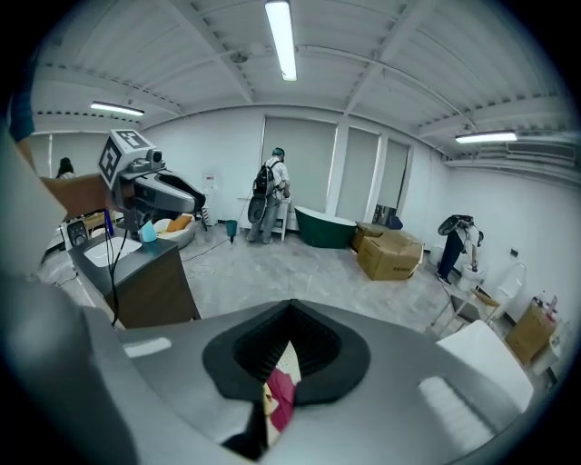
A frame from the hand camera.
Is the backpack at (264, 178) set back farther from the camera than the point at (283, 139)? no
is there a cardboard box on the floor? yes, there's cardboard on the floor toward the back of the room.
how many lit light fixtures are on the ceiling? there are three lit ceiling lights.
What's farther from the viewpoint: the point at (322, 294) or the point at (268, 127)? the point at (268, 127)
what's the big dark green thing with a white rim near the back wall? a bathtub
